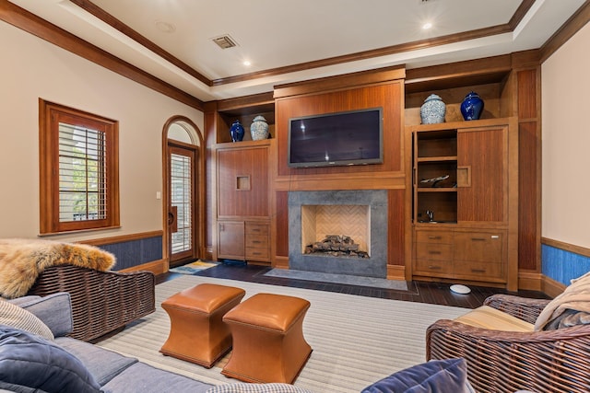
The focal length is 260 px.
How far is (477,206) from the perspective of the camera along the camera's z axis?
3.55m

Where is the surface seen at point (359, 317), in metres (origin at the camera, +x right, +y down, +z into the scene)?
(0.67, 1.25, 2.66)

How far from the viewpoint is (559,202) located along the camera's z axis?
306 centimetres

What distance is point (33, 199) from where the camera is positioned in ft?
9.07

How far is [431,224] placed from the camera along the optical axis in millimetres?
3736

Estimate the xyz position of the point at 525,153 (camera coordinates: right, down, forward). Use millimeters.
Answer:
(3114, -584, 3490)

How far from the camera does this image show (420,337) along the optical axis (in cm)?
228

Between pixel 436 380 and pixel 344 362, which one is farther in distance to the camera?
pixel 344 362

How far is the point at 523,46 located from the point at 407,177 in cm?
216

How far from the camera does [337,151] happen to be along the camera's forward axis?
13.5 ft

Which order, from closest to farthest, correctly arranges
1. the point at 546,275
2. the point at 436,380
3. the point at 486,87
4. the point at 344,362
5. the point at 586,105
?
the point at 436,380, the point at 344,362, the point at 586,105, the point at 546,275, the point at 486,87

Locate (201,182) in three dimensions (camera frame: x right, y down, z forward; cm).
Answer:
(-188, -28, 520)

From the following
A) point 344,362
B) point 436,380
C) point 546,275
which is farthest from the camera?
point 546,275

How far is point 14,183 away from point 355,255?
4.27 meters

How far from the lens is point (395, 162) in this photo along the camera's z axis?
3881 mm

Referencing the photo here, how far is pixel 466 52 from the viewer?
11.4ft

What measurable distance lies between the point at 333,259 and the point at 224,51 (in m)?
3.56

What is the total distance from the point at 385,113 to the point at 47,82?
14.0 ft

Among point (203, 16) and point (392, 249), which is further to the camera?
point (392, 249)

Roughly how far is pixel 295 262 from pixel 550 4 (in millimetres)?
4359

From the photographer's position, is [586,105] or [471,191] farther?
[471,191]

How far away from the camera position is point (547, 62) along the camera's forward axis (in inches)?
129

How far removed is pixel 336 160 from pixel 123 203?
127 inches
